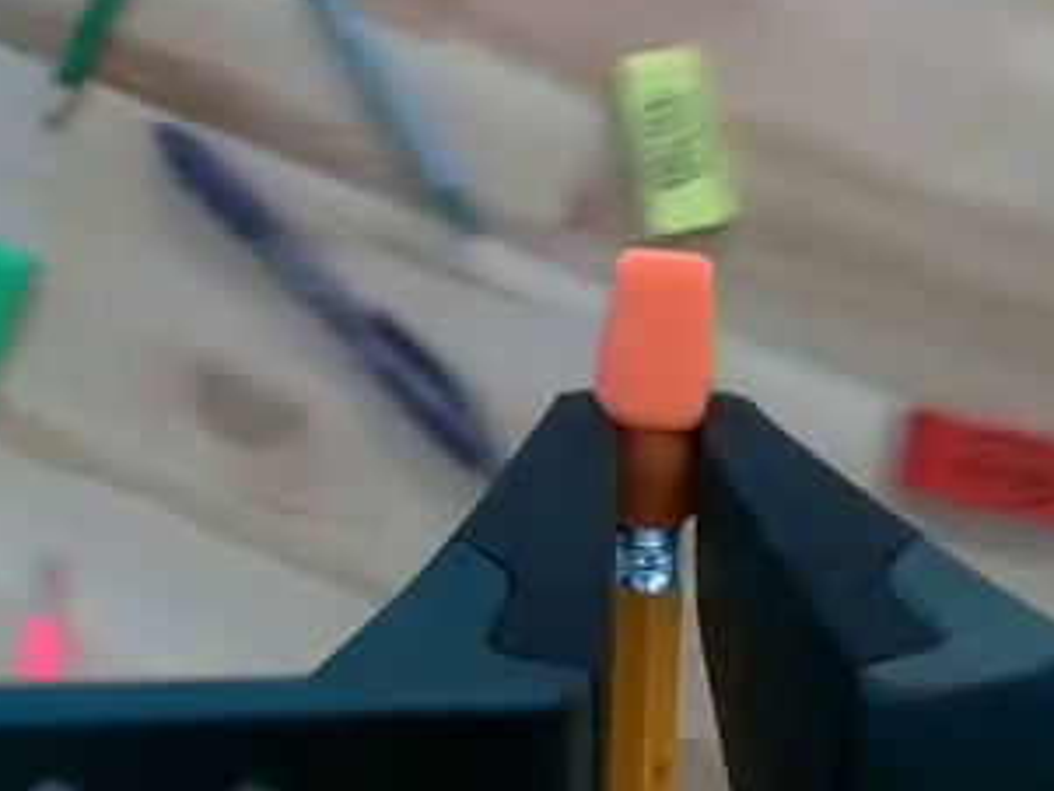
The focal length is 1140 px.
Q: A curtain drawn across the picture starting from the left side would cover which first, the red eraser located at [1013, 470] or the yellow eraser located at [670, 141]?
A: The yellow eraser.
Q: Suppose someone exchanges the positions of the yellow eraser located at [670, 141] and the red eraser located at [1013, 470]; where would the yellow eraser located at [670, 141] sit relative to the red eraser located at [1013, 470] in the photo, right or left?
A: Right.
